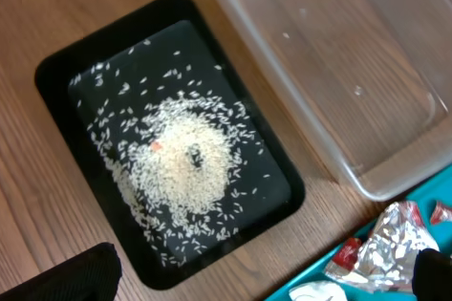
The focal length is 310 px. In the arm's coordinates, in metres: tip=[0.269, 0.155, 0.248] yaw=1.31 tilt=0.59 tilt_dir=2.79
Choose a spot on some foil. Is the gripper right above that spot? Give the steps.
Foil: pixel (372, 265)
Spot straight below the gripper: (253, 210)
Offset right in the picture: about 0.117 m
Offset up in the picture: about -0.051 m
Picture right, in the arm's axes = (cos(yaw), sin(yaw)) = (cos(1.31), sin(1.31)) = (0.258, 0.966)
Picture up, in the arm's axes = (-sin(yaw), cos(yaw)) = (-0.966, 0.258)
Move = offset right * picture right + offset up * picture up = 0.117 * (0.258, 0.966) + (-0.051) * (-0.966, 0.258) = (0.079, 0.100) m
Goal = tip + move = (0.269, 0.155) + (0.079, 0.100) = (0.348, 0.255) m
Distance to move = sqrt(0.079^2 + 0.100^2) = 0.127 m
Lined up (within 0.02 m)? 0.127 >= 0.02, so no
